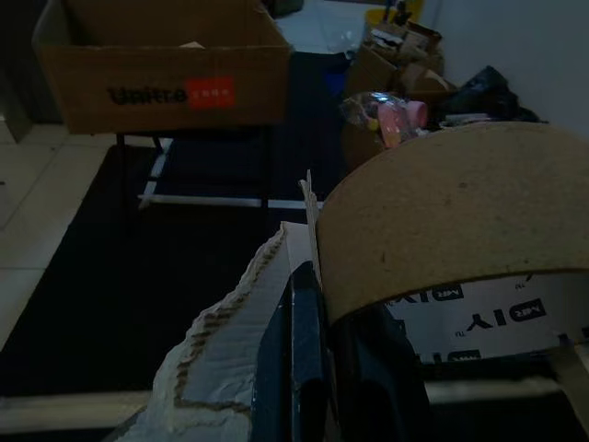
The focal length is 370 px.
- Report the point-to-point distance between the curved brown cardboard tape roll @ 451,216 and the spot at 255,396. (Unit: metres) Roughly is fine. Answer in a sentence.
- Taking depth into account, the curved brown cardboard tape roll @ 451,216 and the spot at 255,396 are 0.05 m apart.
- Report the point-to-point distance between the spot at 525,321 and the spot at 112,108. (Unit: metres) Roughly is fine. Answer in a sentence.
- Taking depth into account, the spot at 525,321 and the spot at 112,108 are 0.78 m apart.
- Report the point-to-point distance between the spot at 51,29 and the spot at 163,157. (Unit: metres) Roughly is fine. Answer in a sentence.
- Taking depth into account, the spot at 51,29 and the spot at 163,157 are 0.61 m apart.
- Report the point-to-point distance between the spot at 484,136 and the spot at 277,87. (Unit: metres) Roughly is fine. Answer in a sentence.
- Taking depth into account, the spot at 484,136 and the spot at 277,87 are 0.75 m apart.
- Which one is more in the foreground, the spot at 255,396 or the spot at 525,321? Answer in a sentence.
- Of the spot at 255,396 and the spot at 525,321, the shallower in depth is the spot at 255,396.
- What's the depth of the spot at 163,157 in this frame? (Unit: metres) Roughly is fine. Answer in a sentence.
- In this image, the depth of the spot at 163,157 is roughly 1.29 m.
